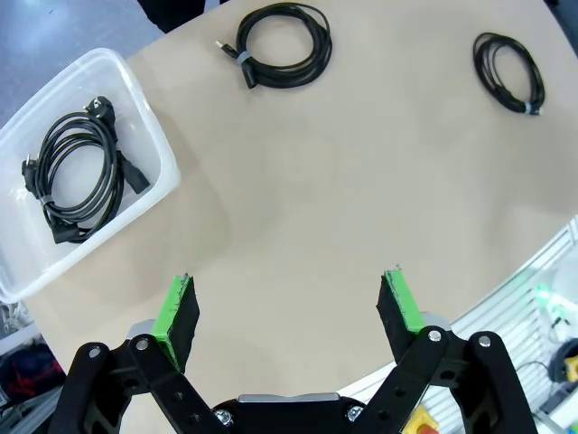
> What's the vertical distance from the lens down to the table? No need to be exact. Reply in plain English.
The camera is 17 inches above the table.
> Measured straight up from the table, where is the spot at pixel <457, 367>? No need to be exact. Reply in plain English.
The spot at pixel <457, 367> is 14 inches above the table.
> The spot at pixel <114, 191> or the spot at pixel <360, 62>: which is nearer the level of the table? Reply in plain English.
The one that's lower is the spot at pixel <360, 62>.
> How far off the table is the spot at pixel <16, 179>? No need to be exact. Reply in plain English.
Measured up from the table, the spot at pixel <16, 179> is at 1 inch.
